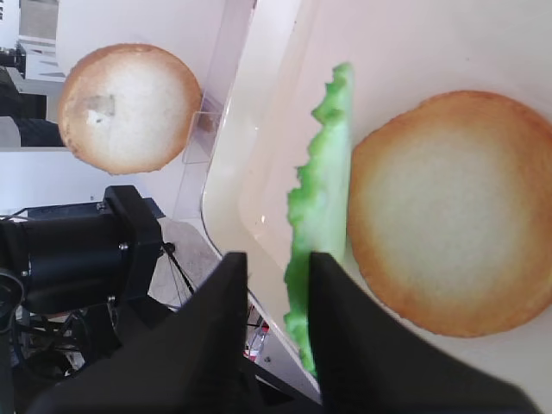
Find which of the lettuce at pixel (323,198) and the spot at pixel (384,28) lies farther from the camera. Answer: the spot at pixel (384,28)
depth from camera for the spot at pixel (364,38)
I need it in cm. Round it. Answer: approx. 21 cm
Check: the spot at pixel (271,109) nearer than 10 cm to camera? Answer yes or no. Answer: no
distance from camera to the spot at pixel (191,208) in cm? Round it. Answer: approx. 35 cm
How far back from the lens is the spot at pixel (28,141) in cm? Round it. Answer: approx. 113 cm
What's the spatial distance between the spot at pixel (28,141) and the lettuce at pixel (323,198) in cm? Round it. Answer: approx. 123 cm
